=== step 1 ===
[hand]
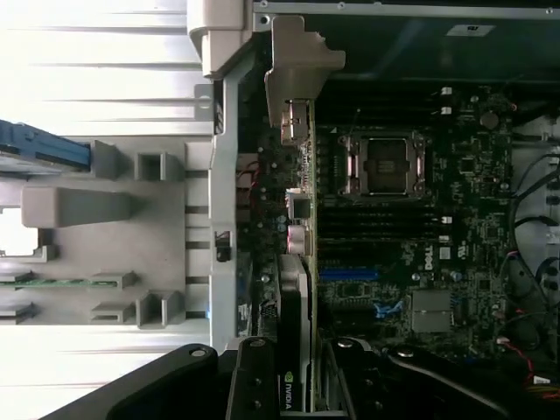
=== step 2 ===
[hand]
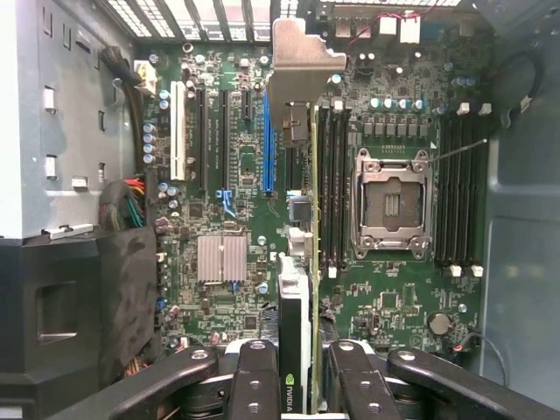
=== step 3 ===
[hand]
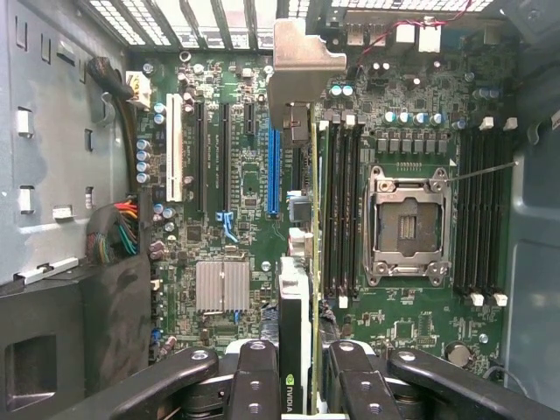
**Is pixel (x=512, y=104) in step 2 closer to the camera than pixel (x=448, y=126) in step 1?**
Yes

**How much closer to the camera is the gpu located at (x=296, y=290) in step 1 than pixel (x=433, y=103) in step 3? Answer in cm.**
15.6cm

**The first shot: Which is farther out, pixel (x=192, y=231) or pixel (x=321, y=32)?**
Pixel (x=192, y=231)

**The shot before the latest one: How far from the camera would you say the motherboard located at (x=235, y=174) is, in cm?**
31.9cm

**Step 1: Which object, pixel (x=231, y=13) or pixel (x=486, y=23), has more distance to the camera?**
Pixel (x=486, y=23)

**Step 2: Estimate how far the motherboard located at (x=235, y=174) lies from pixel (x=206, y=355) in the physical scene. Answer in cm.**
23.3cm

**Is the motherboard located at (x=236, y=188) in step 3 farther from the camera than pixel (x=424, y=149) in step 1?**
No

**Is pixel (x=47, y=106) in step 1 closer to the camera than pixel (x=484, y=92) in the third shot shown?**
No

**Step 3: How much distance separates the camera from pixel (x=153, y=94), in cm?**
28.5cm

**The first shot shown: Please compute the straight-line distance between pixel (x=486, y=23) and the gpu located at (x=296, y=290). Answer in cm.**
25.0cm

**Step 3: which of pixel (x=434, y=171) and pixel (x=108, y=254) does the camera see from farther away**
Pixel (x=434, y=171)

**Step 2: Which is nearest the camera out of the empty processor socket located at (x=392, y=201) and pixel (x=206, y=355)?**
Pixel (x=206, y=355)

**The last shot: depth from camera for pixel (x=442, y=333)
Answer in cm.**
30.5cm

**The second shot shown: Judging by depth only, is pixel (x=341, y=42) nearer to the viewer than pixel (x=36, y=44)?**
No

